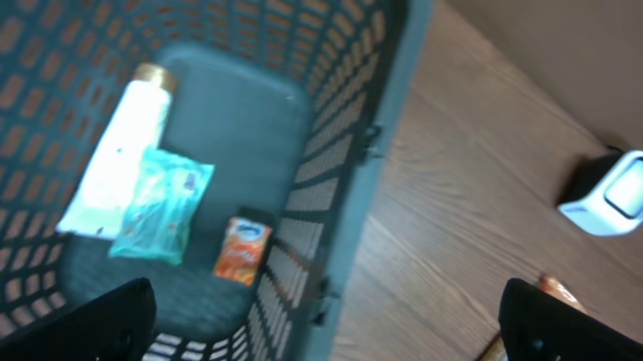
Query: Need depth of the spot at (x=456, y=161) from the camera. Use millimetres. Digits only.
Result: 528
Query: If I drew a straight line from the spot at (x=264, y=111) to the spot at (x=530, y=34), how long would it be in millimetres? Digits only.
Result: 447
Query: The spot at (x=289, y=179) and the spot at (x=537, y=279): distance in millimetres? Digits only.
Result: 437
